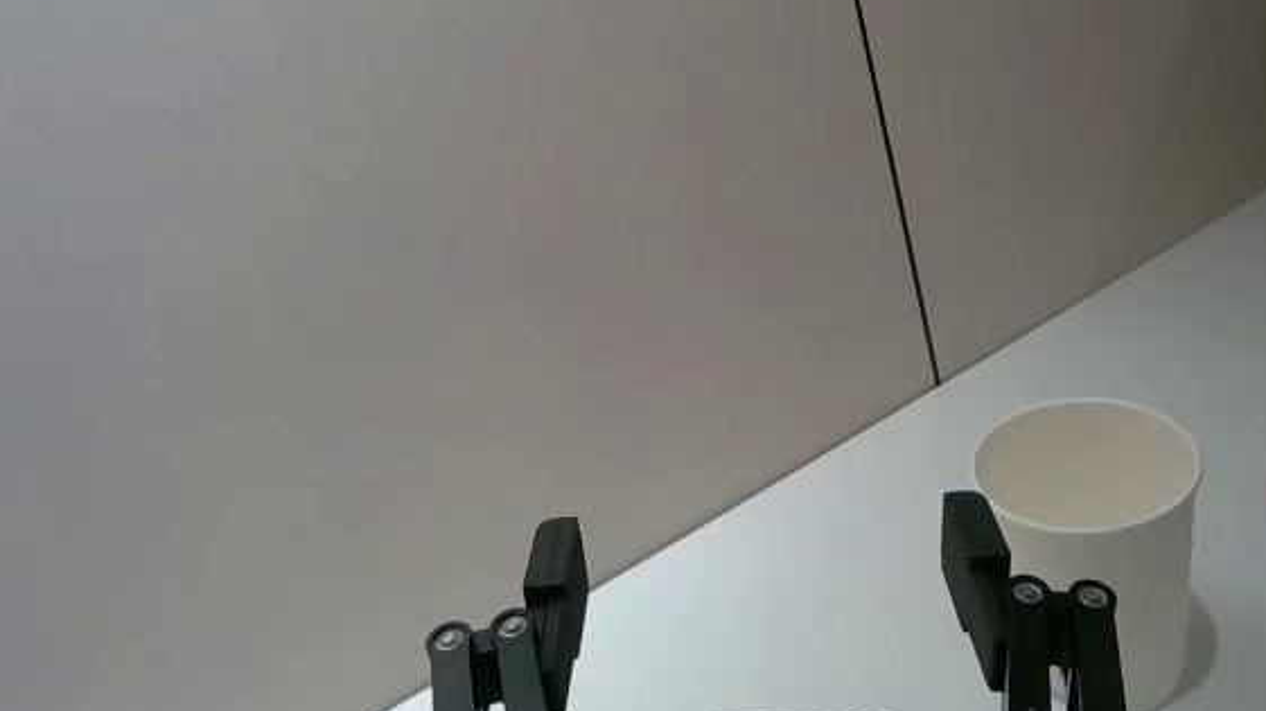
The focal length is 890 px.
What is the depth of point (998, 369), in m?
0.624
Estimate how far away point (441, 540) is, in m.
0.479
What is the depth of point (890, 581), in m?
0.468
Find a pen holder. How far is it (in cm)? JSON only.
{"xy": [1088, 545], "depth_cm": 32.2}
